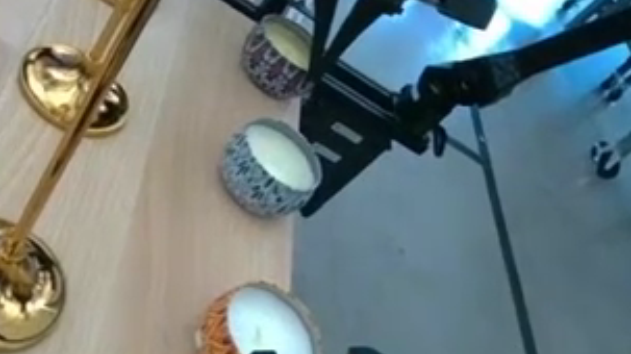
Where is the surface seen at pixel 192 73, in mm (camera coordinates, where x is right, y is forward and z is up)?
(-89, 485, 73)

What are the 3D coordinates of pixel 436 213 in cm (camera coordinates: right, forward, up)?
(45.5, 265.7, -14.7)

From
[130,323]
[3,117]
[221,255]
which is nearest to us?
[130,323]

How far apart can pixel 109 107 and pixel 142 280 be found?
0.385 feet

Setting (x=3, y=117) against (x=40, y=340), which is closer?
(x=40, y=340)

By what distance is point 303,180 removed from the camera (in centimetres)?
43.4

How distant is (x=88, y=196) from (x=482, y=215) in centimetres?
265.3

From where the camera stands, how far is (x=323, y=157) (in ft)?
3.099

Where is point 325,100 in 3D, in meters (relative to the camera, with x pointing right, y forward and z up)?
(0.010, 0.896, 0.096)

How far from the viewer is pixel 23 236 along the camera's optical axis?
10.91 inches

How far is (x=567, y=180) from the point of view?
11.967ft

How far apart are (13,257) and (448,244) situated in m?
2.381

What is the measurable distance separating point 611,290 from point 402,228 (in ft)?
4.320

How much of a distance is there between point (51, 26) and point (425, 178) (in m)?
2.421

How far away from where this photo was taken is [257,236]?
42.1 centimetres

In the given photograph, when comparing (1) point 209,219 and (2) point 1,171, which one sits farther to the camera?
(1) point 209,219

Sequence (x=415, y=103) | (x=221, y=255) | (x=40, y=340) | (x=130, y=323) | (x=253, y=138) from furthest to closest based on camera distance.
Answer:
1. (x=415, y=103)
2. (x=253, y=138)
3. (x=221, y=255)
4. (x=130, y=323)
5. (x=40, y=340)

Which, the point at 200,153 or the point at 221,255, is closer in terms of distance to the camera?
the point at 221,255

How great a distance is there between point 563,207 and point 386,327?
1705 millimetres

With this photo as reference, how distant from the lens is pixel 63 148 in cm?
24.4

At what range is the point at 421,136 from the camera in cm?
93.9

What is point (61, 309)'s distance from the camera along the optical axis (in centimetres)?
29.8

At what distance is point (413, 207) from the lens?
101.16 inches
